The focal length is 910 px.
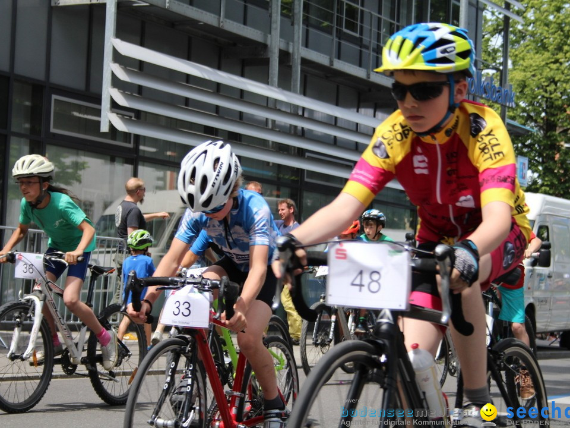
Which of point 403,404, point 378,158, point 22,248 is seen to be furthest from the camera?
point 22,248

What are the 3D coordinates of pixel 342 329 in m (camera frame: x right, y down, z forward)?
(0.66, 1.33, 10.41)

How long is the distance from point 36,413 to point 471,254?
514cm

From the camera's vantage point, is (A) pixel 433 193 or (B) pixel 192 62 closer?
(A) pixel 433 193

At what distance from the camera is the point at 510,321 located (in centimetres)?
867

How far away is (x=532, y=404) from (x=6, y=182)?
33.7 ft

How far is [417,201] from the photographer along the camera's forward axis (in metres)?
4.32

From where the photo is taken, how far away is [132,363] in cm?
803

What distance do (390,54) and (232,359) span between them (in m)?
2.40

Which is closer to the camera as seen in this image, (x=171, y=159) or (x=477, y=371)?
(x=477, y=371)

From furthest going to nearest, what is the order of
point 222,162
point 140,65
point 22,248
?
point 140,65 > point 22,248 > point 222,162

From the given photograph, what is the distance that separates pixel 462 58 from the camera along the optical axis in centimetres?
383

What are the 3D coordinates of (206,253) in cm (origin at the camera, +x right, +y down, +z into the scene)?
(-67, 34, 775)

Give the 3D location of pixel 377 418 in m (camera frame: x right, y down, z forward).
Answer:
(0.34, 0.75, 3.34)

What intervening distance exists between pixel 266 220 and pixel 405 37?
1.75 m

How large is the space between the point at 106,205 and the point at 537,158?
27179 millimetres

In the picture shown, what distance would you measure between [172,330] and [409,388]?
199 cm

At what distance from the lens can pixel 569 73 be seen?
37093mm

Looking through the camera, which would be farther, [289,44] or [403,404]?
[289,44]

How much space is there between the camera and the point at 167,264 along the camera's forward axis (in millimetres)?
5311

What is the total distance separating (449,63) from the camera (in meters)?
3.77

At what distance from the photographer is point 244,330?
5129 millimetres

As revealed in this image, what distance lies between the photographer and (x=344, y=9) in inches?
818
